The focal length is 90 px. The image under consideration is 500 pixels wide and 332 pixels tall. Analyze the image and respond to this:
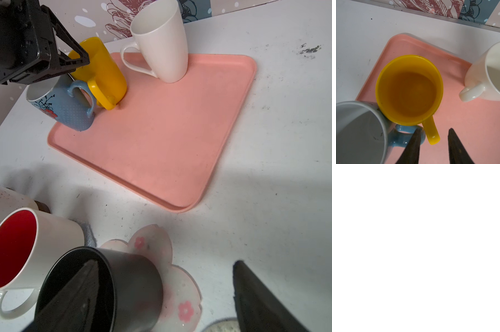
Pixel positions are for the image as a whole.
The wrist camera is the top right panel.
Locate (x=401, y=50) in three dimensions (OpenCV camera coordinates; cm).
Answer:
(-3.9, -7.2, 23.3)

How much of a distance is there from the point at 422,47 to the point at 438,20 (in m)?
0.093

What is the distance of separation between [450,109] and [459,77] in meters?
0.075

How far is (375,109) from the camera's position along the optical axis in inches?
4.34

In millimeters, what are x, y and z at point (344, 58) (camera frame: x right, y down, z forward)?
(-163, -51, 243)

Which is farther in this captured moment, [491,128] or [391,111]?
[491,128]

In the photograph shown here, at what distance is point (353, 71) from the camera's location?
0.773ft

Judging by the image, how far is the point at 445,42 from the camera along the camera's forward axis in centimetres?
23.3

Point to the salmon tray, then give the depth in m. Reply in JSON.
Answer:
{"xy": [488, 128], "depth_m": 0.184}

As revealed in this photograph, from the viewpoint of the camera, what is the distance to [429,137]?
118 millimetres

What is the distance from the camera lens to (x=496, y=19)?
23.8cm

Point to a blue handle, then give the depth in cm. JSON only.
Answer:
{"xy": [402, 139], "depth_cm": 11.6}

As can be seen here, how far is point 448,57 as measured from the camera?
21.8 cm

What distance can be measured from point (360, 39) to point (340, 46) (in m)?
0.044

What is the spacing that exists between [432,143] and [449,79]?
13.4 centimetres

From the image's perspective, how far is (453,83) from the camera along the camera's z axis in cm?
20.9

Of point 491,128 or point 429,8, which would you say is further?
point 429,8

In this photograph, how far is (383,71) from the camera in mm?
121

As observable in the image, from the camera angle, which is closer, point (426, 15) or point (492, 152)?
point (492, 152)

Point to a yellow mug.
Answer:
[408,91]
